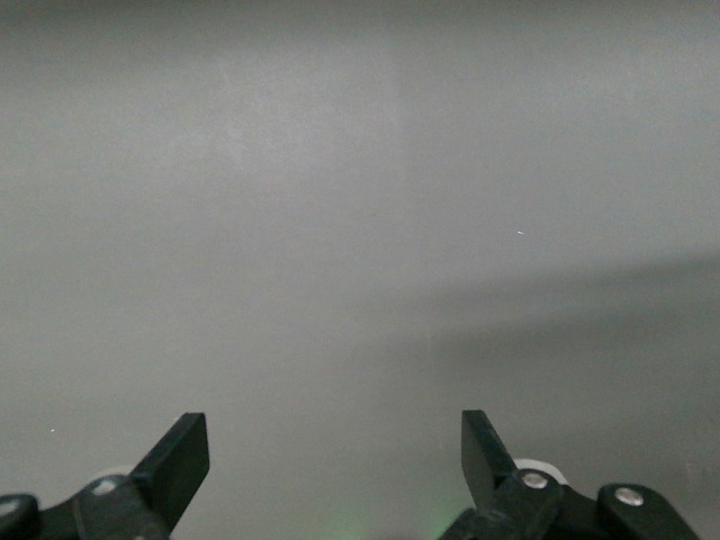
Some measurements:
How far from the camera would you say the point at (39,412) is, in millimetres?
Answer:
635mm.
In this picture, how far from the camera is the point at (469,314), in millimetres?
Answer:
597mm.
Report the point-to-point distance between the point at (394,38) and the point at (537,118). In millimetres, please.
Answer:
205mm.
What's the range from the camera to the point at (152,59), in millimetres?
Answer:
541mm.
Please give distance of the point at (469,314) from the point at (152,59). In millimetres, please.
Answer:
526mm.
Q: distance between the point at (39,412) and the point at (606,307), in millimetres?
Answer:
825mm.
